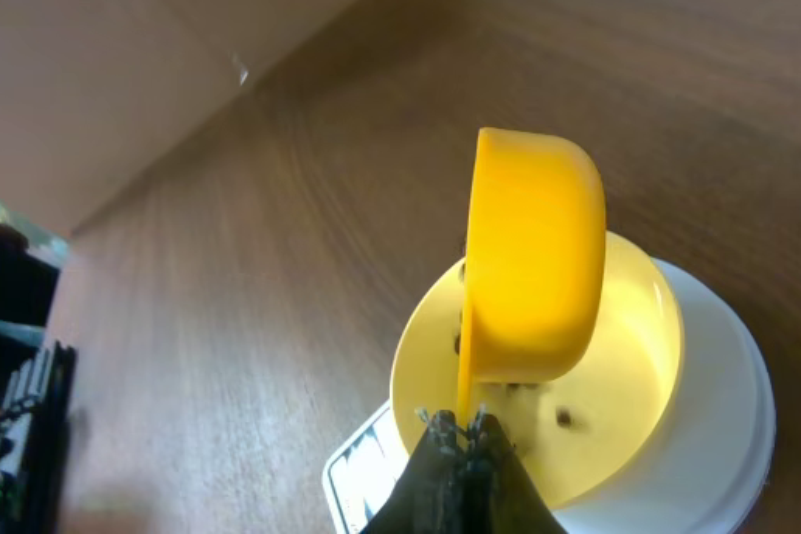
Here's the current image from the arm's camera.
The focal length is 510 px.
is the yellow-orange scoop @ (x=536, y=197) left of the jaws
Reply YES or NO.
NO
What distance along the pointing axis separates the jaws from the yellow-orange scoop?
The approach depth from the fingertips to the yellow-orange scoop is about 2.8 cm.
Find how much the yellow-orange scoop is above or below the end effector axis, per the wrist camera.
In the wrist view, the vertical jog that puts the tool tip in line with the yellow-orange scoop is 3.8 cm up.
